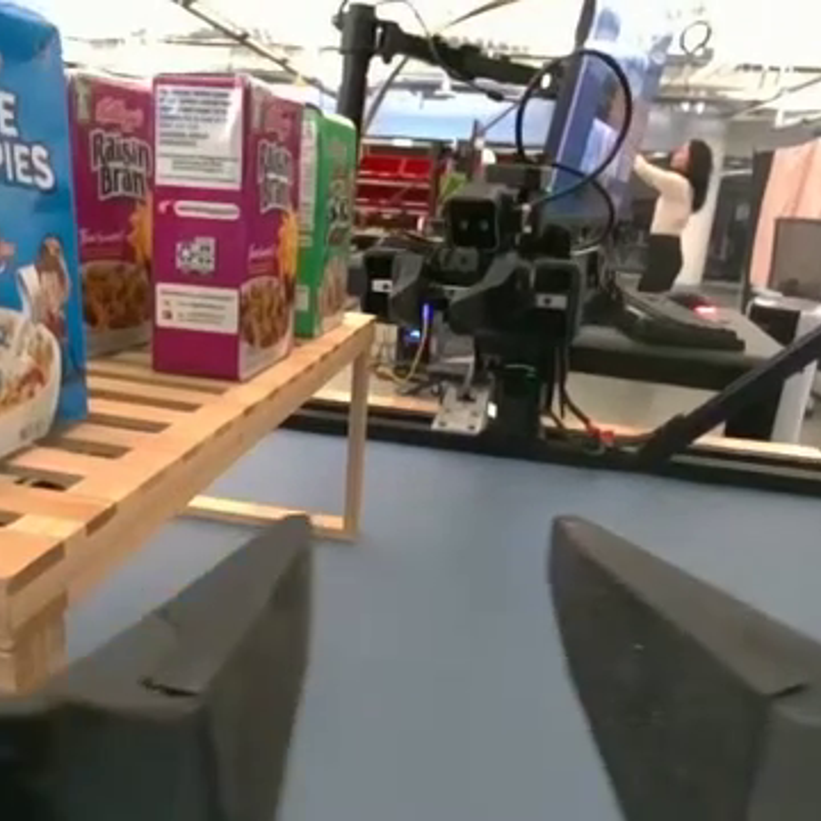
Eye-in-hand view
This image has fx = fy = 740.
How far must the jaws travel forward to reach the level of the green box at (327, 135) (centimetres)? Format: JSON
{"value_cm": 32.9}
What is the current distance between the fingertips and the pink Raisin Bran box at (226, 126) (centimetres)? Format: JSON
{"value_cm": 22.7}
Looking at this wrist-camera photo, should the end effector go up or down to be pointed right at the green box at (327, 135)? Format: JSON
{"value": "up"}
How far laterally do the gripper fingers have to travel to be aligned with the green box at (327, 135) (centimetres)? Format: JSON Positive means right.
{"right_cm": -3.3}
